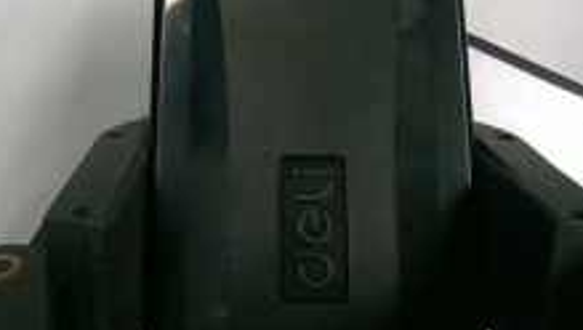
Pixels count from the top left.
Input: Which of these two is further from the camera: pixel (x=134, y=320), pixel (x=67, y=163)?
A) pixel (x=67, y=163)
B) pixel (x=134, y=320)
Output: A
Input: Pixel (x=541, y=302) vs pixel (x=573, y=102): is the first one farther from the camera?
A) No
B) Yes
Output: A
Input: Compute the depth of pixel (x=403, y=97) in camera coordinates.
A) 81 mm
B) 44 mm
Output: A
